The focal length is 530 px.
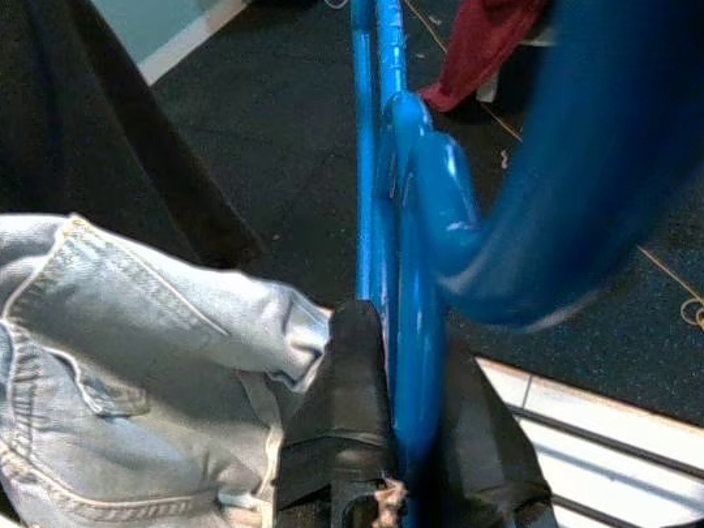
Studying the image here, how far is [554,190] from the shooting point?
0.069m

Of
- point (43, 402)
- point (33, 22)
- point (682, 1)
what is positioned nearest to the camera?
point (682, 1)

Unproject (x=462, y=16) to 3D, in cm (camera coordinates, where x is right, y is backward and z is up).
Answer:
(24.7, -118.7, 55.6)

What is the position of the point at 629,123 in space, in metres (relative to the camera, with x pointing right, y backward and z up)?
(0.034, -0.065, 0.017)

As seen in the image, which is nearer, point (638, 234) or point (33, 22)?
point (638, 234)

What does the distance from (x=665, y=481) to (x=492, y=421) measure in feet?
3.119

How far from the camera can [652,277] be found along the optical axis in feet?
3.341

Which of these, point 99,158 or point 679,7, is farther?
point 99,158

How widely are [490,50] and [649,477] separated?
2.913 ft

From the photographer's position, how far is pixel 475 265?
0.071 metres

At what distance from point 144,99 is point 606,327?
864mm

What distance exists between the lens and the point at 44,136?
0.395 metres

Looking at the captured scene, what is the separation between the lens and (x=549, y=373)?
36.85 inches

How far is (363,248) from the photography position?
0.117 metres

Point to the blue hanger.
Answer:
[393, 286]

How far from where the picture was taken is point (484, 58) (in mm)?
1193

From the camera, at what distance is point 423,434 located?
0.066m
